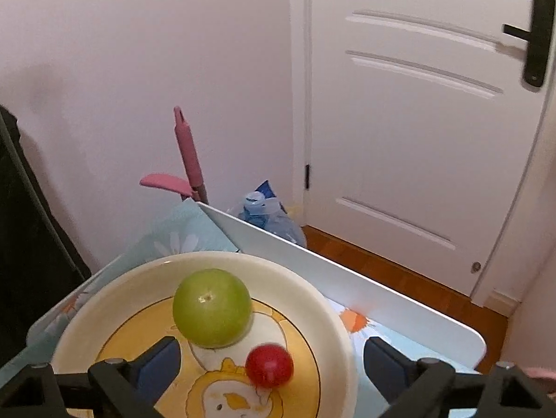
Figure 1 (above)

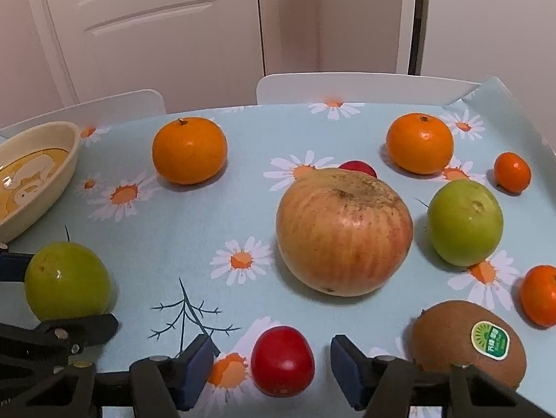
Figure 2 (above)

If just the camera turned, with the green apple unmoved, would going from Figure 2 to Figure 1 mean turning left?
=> No
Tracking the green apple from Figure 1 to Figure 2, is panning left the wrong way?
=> Yes
